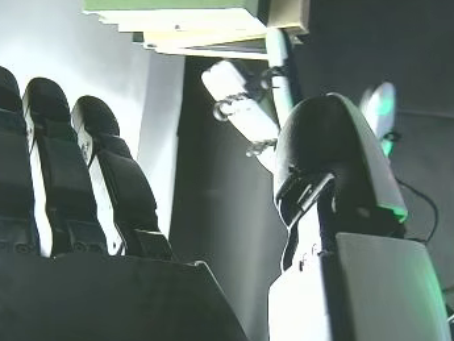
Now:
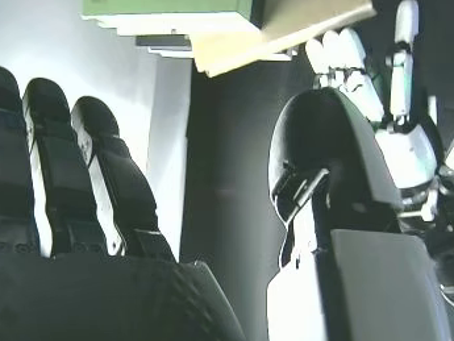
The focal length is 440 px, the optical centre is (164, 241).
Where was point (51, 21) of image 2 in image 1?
[46, 13]
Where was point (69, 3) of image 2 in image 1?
out of view
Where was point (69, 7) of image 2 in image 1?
out of view
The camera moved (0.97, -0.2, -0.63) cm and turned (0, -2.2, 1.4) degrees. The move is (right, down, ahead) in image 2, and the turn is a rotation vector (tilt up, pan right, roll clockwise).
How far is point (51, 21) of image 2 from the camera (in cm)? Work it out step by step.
Match in image 1: (46, 13)
Lens distortion: small
Without the rotation = (46, 13) rotated by (0, 2.2, -1.4) degrees = (58, 18)
Parallax in x = 58 - 51 = 7 px, too small to triangulate
Estimated depth ~ 59.2 cm
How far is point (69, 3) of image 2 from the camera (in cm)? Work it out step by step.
Match in image 1: out of view, so can't triangulate
Estimated depth ~ 60.5 cm
